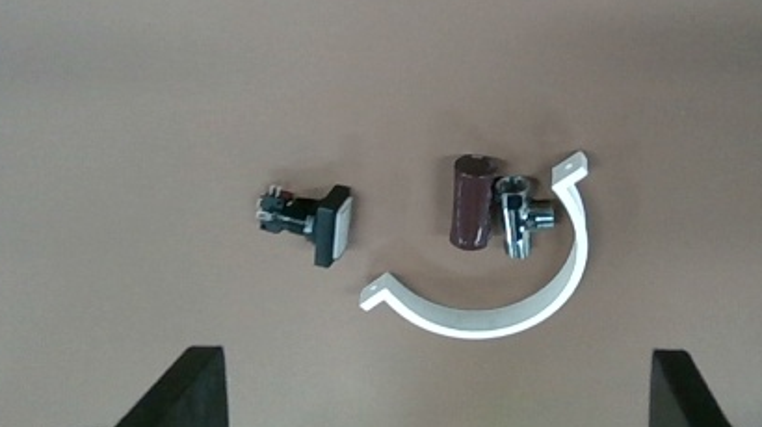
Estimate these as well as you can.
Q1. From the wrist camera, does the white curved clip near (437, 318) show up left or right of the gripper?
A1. left

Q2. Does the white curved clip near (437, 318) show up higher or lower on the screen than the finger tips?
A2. higher

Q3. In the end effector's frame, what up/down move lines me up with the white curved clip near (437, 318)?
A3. 12.1 centimeters down

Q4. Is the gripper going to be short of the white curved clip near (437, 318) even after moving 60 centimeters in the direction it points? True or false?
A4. false

